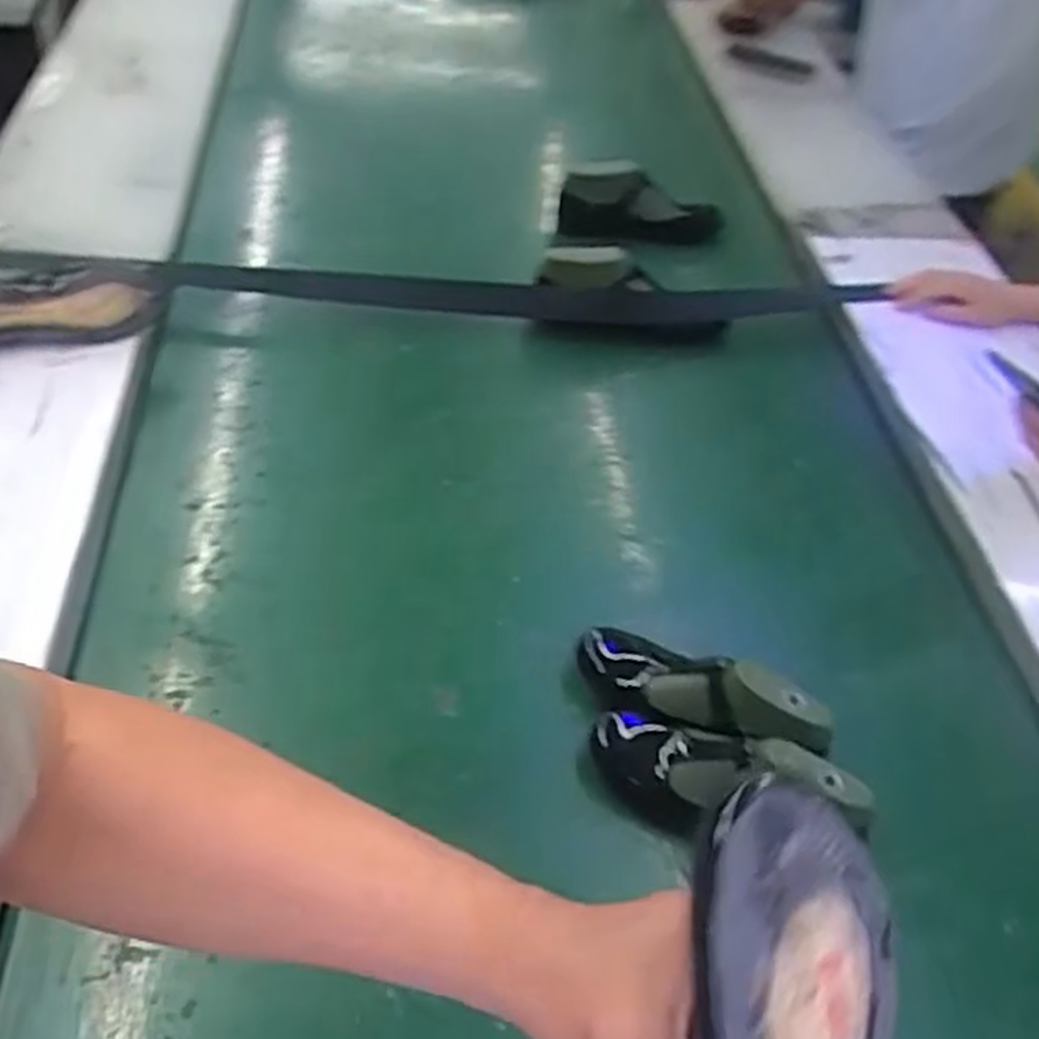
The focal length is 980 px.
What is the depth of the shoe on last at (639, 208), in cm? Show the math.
Edge pixels: (558, 204), (720, 213)
Actual size ~ 22.1 cm
Size in the image = sqrt((720 - 558)**2 + (213 - 204)**2) = 162 px
Depth = focal length * actual size / size in the image = 980 * 22.1 / 162 = 133.7 cm
